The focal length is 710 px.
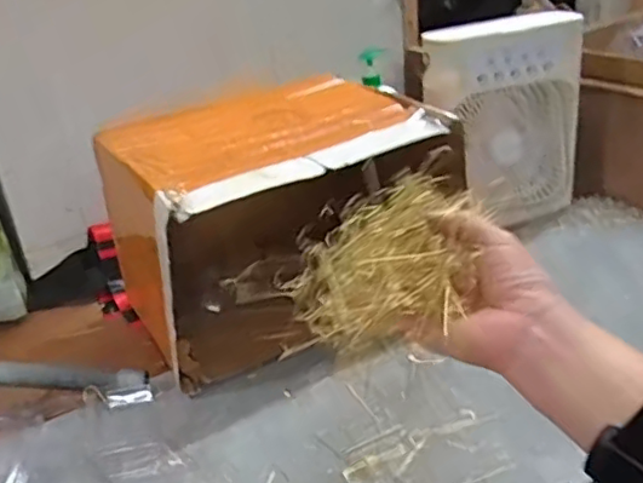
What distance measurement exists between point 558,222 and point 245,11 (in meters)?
0.556

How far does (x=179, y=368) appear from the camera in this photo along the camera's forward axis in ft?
2.249

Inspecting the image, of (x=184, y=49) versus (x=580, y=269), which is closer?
(x=580, y=269)

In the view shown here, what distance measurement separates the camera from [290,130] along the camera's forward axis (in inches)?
29.84

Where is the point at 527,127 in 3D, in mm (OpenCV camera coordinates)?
(266, -148, 960)

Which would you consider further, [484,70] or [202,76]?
[202,76]

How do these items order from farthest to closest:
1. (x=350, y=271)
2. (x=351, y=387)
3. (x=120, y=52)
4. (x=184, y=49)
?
(x=184, y=49) > (x=120, y=52) > (x=351, y=387) > (x=350, y=271)

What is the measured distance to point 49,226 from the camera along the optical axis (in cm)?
90.1

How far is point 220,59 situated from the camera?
1096 millimetres

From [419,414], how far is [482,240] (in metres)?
0.213

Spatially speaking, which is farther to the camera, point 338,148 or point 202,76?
point 202,76

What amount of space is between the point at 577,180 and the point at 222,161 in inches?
21.83

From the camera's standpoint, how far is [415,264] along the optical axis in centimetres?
46.9

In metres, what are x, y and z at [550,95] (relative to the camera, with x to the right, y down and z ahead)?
(0.291, -0.186, 0.946)

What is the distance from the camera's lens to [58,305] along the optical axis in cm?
87.5

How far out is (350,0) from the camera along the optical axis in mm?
1195

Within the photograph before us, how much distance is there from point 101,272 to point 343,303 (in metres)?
0.525

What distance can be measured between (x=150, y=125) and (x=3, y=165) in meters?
0.223

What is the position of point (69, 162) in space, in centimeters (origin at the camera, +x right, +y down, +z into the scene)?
(-32.4, -10.1, 89.3)

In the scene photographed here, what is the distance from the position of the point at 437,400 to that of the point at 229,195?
25.3cm

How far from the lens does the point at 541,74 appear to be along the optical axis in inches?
36.12

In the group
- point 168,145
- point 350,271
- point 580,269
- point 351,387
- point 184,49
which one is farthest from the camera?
point 184,49

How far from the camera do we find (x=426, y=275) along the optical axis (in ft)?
1.521
